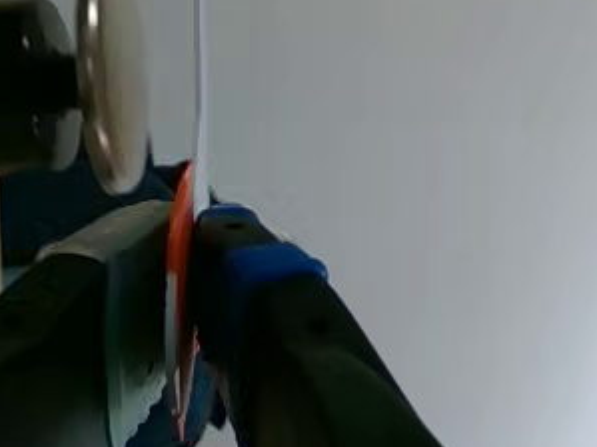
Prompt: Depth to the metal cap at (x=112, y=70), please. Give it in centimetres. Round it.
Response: About 16 cm.

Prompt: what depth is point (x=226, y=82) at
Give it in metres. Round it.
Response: About 1.03 m.

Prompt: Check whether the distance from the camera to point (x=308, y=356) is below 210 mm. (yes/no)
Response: Yes.

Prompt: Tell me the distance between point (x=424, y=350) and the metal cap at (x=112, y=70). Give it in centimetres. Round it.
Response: About 122 cm.

